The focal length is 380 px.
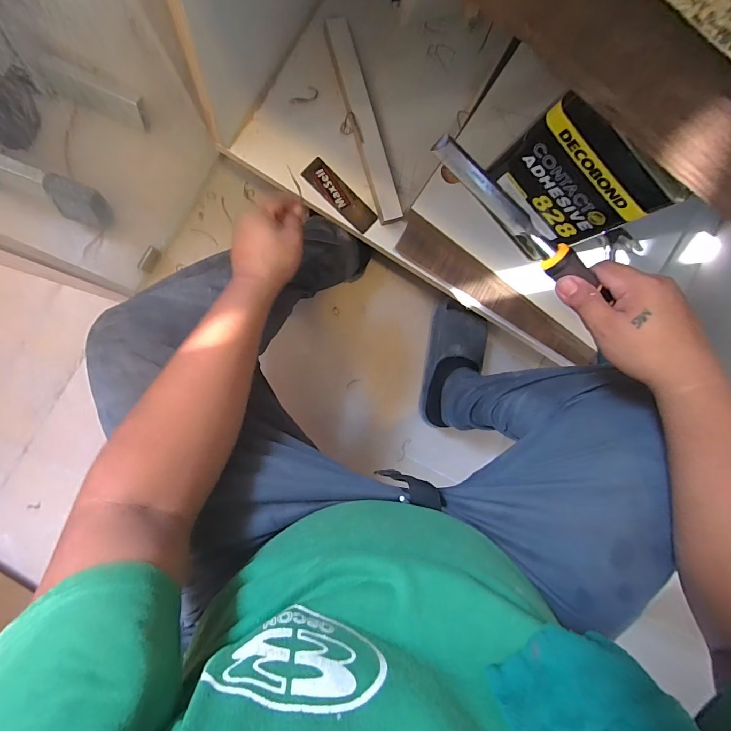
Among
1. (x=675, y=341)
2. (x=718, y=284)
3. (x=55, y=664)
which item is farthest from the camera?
(x=718, y=284)

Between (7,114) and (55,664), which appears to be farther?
(7,114)

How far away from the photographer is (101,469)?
0.953 feet

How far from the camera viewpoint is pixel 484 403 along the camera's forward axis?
611mm

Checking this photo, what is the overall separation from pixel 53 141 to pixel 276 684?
87.6 cm

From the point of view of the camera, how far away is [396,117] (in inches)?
25.03

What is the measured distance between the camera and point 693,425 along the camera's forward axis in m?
0.29

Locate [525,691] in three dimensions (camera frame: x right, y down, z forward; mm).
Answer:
(88, 178, 210)

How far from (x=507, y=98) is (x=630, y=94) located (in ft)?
1.52

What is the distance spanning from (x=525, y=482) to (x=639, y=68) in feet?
1.12

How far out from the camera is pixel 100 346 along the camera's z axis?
0.38m

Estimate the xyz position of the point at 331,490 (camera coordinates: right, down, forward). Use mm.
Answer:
(-36, 132, 405)

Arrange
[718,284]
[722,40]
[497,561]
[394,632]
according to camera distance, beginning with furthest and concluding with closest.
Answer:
[718,284] > [497,561] > [394,632] > [722,40]

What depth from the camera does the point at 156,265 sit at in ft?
2.26

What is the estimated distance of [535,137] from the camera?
46.3 cm

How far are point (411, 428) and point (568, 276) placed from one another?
508 mm

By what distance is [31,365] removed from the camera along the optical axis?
67.1 cm

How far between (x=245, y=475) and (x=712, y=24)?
431 millimetres

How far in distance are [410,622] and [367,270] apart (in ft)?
2.03

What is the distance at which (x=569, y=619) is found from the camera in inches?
14.12

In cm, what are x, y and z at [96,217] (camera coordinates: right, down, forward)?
(-43.6, -24.0, 62.2)

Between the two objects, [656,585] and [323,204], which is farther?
[323,204]

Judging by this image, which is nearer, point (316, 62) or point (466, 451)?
point (316, 62)
